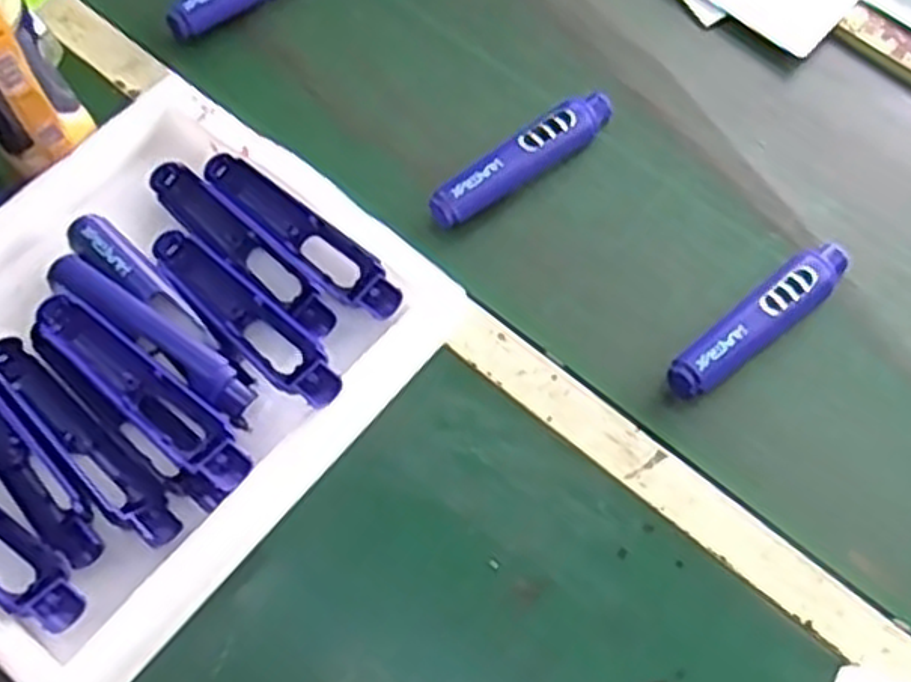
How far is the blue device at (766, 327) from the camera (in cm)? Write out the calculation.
Edges: (670, 392), (843, 251)
Actual span ≈ 16.3 cm
Span in pixels = √((843 - 670)² + (392 - 251)²) = 223 px
Focal length ≈ 990 px
Depth = focal length × actual span / span in pixels = 990 × 16.3 / 223 = 72.4 cm
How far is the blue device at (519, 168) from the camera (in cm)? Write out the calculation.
Edges: (430, 214), (611, 102)
Actual span ≈ 16.4 cm
Span in pixels = √((611 - 430)² + (214 - 102)²) = 213 px
Depth = focal length × actual span / span in pixels = 990 × 16.4 / 213 = 76.2 cm
